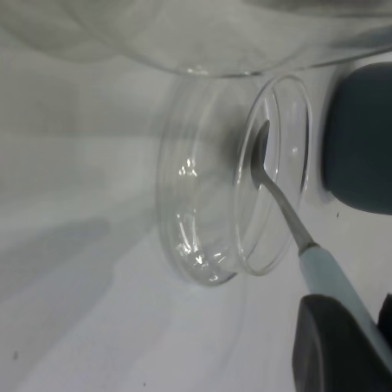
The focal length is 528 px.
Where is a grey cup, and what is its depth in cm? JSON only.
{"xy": [375, 137], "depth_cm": 30.2}
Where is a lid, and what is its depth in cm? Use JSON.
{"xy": [208, 252], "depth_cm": 22.8}
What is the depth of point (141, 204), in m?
0.18
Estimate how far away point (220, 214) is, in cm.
23.0
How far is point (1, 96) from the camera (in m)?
0.12
